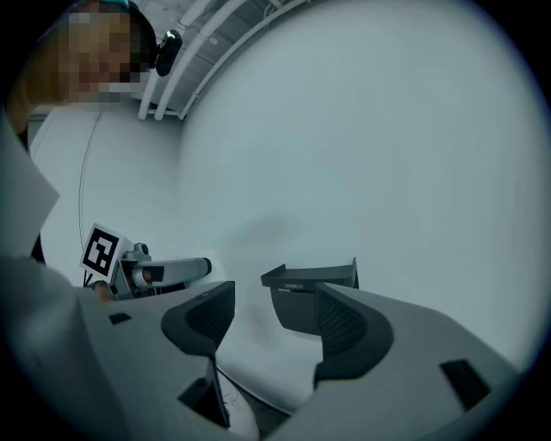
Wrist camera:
Query: camera to the holder at [312, 283] distance pls
Answer in a sentence.
Result: The depth is 0.193 metres.
Query: How much farther into the scene does the surface at [180, 133] lie than the surface at [300, 167]? Tell me briefly.
Result: 0.841 metres, approximately.
Query: Which of the two, the surface at [289, 250] or the surface at [331, 187], is further from the camera? Tell me briefly.
Result: The surface at [289, 250].
Query: Would the surface at [390, 195] be more than 0.1 metres from the camera in this shot? Return a boolean.
Result: true
Query: Camera-to-surface at [361, 147] range? Tell me briefly.
Result: Approximately 0.227 metres.
Query: camera to the surface at [190, 158] distance pls
Tell me briefly.
Result: Approximately 0.824 metres.
